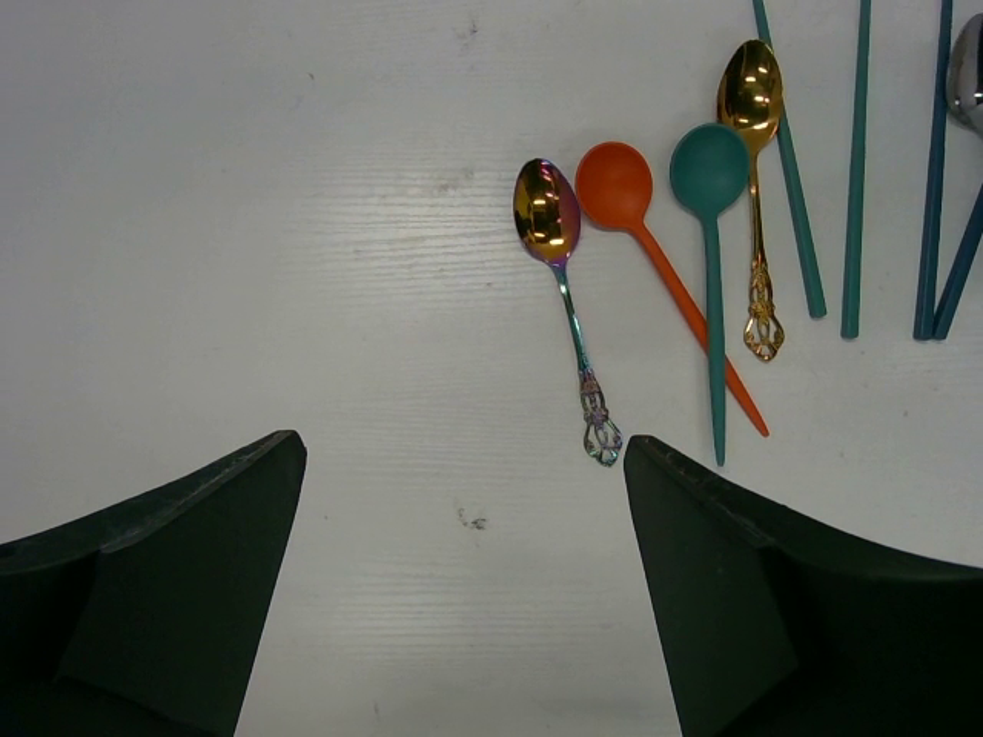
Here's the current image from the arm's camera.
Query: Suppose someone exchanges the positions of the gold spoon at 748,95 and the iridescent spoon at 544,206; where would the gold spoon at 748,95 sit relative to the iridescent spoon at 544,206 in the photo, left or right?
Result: Left.
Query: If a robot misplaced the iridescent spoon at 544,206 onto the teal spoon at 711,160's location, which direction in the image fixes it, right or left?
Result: Left.
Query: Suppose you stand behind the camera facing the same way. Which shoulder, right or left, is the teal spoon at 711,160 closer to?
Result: Right.
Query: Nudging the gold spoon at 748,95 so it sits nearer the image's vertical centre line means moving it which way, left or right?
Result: Left.
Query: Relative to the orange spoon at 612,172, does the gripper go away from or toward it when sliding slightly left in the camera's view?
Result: Away from.
